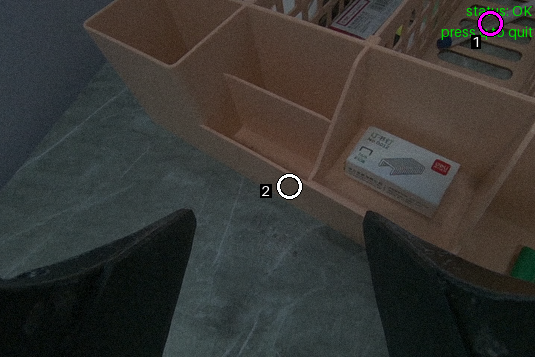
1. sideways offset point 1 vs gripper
172 millimeters right.
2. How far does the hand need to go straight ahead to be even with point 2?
Roughly 39 millimeters ahead of the tips.
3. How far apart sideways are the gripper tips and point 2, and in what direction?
Best guess: 5 millimeters right.
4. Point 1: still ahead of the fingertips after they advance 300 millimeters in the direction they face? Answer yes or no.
no
